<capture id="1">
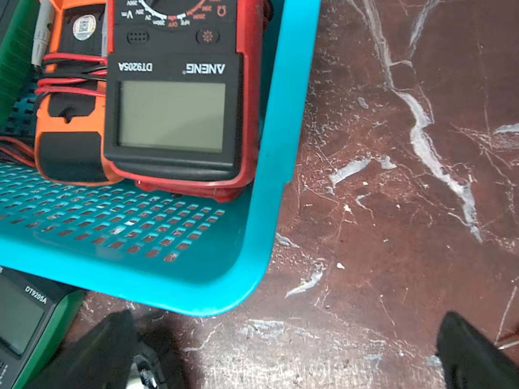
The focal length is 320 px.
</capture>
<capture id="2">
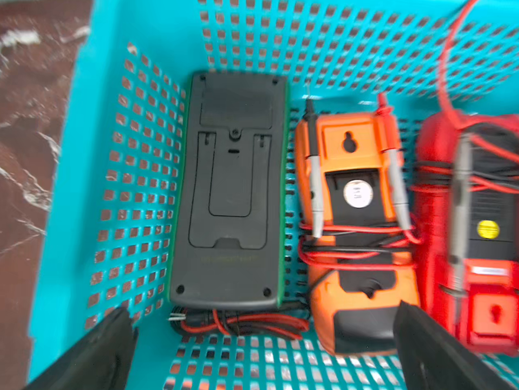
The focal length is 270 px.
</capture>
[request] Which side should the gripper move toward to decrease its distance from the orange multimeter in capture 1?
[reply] left
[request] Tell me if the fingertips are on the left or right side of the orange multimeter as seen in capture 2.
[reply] left
